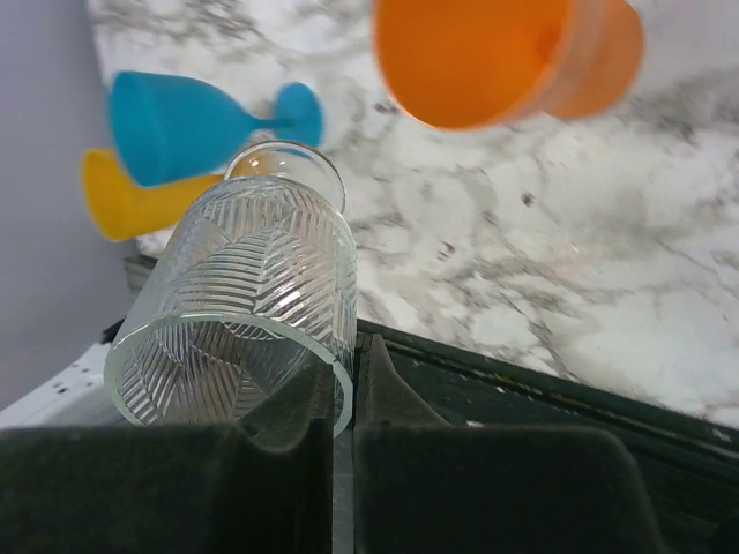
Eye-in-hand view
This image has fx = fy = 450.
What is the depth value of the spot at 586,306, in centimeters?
33.4 centimeters

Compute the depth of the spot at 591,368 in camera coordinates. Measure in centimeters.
34.4 centimeters

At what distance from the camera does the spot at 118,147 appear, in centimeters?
36.5 centimeters

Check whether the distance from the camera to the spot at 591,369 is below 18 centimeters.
no

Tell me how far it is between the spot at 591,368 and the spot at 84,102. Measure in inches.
31.4 inches

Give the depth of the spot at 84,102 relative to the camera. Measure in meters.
0.704 meters

